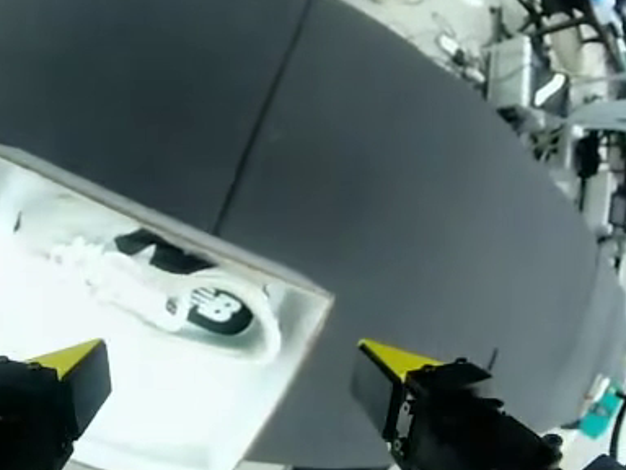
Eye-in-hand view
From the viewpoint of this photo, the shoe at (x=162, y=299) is 28.4 cm away.
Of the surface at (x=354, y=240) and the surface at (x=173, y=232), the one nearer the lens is the surface at (x=173, y=232).
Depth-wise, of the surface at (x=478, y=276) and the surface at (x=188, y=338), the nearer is the surface at (x=188, y=338).
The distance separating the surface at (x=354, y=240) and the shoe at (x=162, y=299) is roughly 26.0 cm.
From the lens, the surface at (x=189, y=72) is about 34.2 cm away.
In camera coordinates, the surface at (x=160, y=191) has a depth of 34.8 cm.
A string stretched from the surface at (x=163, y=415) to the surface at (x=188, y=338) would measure 13.7 cm.
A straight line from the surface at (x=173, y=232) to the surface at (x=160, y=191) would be 9.4 cm long.
